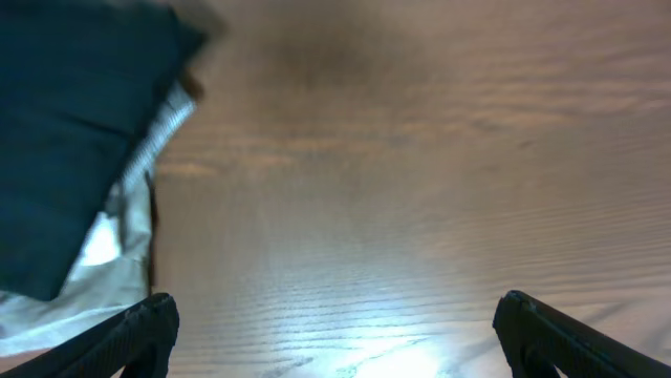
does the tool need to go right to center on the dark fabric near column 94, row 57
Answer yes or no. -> no
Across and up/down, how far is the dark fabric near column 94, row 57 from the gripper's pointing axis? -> 16.0 centimetres left, 5.3 centimetres up
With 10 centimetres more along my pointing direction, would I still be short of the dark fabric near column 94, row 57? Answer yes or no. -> yes
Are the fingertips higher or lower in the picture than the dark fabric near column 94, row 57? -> lower
